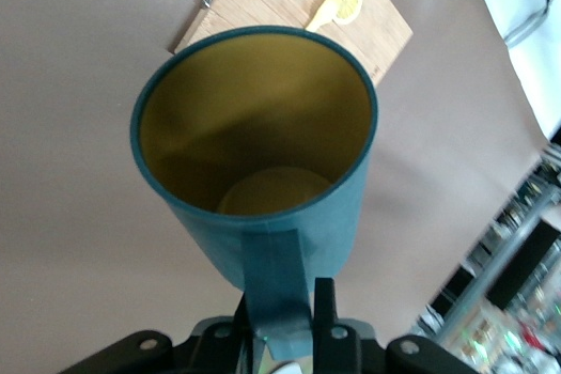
Can I get the width of the handle located at column 276, row 289? A rough figure will do.
17 mm.
At what distance from the camera does the handle located at column 276, row 289 appear? A rough figure will do.
112 mm.
In the actual world, the cup located at column 254, row 123 is how far from the handle located at column 276, row 289? A rough figure will do.
90 mm.
